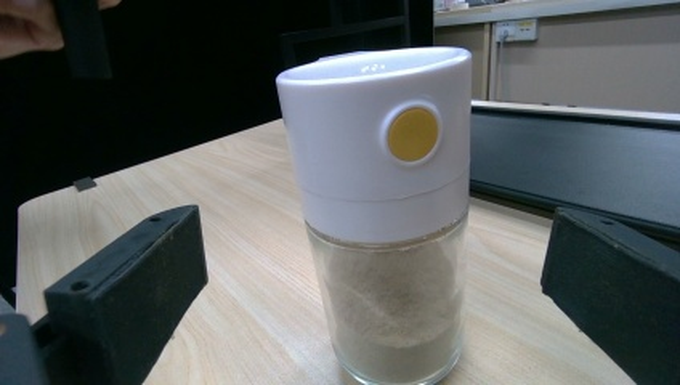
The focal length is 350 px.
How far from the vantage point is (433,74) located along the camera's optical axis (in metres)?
0.081

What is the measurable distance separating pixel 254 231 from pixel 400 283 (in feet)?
0.594

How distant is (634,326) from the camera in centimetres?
6.8

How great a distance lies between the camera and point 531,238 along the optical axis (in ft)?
0.715

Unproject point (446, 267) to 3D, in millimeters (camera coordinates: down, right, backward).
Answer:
(24, 34, -111)

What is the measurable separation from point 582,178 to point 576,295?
0.769 feet

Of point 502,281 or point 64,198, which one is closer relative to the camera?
point 502,281

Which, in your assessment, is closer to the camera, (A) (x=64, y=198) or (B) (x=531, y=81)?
(A) (x=64, y=198)

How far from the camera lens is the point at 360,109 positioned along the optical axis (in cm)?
8.2

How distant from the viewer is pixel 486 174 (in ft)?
0.966

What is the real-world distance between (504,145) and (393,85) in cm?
30.8

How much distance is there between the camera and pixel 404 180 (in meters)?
0.090

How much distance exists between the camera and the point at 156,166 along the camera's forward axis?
1.452 ft

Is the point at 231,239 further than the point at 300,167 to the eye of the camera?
Yes

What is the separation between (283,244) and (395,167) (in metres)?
0.175

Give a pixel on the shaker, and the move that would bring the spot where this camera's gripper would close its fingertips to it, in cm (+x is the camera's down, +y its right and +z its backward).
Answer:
[380,210], offset (-0.2, 0.2, 1.8)

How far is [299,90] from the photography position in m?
0.087

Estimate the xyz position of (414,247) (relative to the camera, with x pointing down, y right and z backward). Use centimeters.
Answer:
(1.6, 2.2, -10.1)
